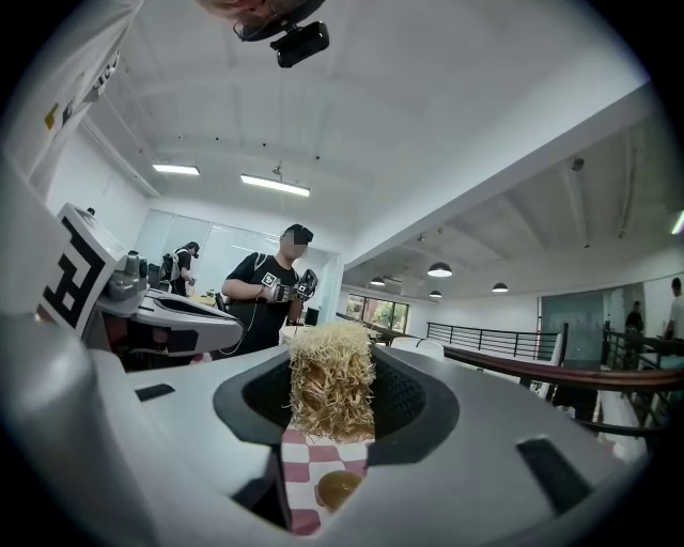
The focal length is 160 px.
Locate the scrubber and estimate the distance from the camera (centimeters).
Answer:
[331, 387], 7.1 centimeters

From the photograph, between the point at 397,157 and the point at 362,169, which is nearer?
the point at 397,157

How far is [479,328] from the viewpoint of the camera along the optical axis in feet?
14.14

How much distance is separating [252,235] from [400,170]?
3.17 m

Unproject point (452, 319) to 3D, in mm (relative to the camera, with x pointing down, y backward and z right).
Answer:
(2016, -5395, 4457)

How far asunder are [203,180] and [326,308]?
4.50 m

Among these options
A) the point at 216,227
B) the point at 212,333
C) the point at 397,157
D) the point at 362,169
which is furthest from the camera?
the point at 216,227

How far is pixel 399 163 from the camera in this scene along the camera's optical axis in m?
2.22

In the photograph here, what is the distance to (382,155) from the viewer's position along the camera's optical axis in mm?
2373

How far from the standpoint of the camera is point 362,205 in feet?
11.65

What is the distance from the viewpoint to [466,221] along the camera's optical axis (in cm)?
308.0

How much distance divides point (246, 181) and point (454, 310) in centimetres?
751.5

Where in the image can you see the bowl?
(338, 488)

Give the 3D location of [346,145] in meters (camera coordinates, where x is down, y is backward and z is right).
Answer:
(-2.057, -2.338, 0.145)

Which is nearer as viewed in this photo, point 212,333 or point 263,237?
point 212,333

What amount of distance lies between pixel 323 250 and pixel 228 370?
3.62 m

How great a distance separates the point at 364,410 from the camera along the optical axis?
72 millimetres

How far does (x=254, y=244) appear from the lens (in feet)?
10.90

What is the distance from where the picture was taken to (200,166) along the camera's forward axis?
2843mm
